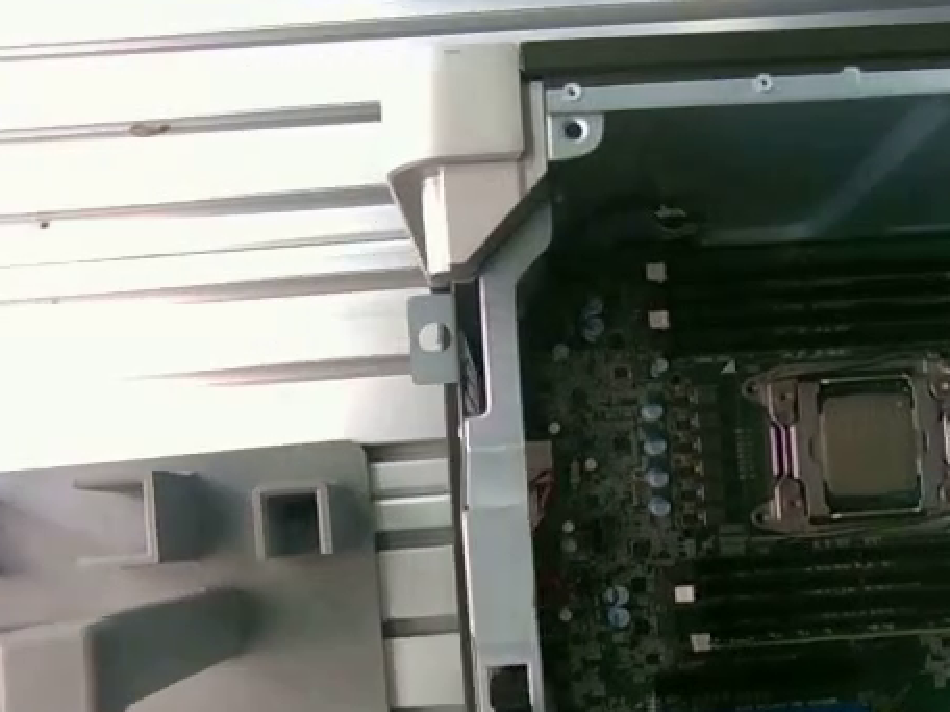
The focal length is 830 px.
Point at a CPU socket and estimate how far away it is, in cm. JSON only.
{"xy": [865, 434], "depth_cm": 35.4}
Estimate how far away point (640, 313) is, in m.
0.357
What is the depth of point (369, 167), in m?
0.379
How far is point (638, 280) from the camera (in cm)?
35.7
